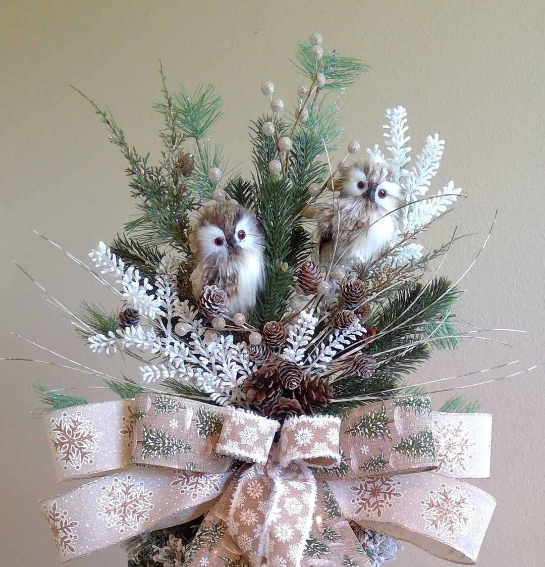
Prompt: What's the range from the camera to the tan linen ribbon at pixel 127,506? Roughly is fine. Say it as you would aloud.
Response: Seventy-eight centimetres.

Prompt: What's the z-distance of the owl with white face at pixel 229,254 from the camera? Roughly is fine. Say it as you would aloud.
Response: Seventy-nine centimetres.

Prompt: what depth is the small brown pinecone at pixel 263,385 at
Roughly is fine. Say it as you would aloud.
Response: Eighty centimetres.

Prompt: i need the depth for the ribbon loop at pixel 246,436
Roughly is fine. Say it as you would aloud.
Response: Seventy-six centimetres.

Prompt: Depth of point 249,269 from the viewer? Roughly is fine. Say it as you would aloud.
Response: Eighty centimetres.

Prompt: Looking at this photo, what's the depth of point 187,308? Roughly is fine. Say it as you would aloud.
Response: Eighty-three centimetres.

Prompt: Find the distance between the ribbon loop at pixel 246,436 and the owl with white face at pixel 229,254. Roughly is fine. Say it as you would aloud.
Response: Seventeen centimetres.

